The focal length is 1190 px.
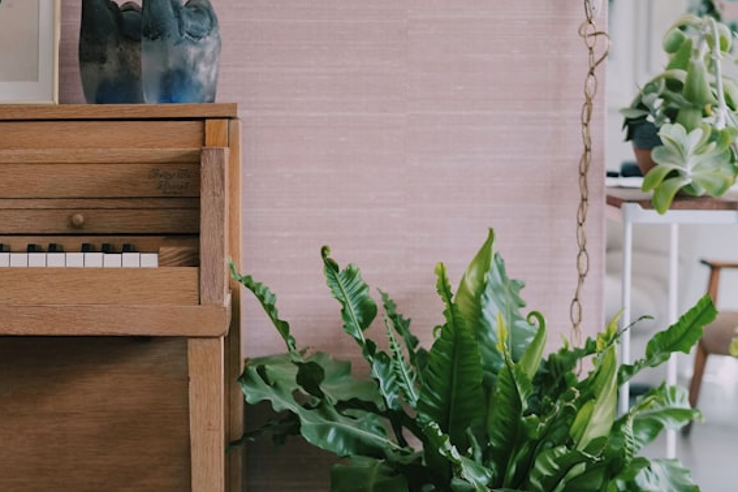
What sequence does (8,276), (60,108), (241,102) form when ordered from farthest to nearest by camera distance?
(241,102) > (60,108) > (8,276)

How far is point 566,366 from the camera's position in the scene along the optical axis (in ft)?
6.32

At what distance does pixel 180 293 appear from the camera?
1556 millimetres

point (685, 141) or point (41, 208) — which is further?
point (685, 141)

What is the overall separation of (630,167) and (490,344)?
244 centimetres

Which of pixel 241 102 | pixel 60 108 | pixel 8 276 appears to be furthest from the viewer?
pixel 241 102

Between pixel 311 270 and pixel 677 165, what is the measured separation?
67 centimetres

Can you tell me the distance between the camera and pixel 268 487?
220 centimetres

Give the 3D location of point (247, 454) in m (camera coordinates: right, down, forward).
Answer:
(-0.23, 0.39, 2.20)

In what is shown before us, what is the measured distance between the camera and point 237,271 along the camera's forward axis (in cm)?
189

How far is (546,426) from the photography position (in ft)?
6.01

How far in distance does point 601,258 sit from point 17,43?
3.74ft

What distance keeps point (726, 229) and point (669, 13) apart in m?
1.22

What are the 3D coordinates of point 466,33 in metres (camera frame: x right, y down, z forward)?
(0.18, -0.39, 2.19)

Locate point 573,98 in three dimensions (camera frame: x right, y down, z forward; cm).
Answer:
(37, -27, 221)

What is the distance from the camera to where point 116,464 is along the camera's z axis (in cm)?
196

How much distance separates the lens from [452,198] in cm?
220

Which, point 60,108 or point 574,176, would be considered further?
point 574,176

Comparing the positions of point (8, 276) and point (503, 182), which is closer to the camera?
point (8, 276)

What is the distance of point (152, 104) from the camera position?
1847 mm

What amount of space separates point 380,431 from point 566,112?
28.3 inches

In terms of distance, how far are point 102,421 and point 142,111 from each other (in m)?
0.52

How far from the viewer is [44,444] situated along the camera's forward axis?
1943 mm
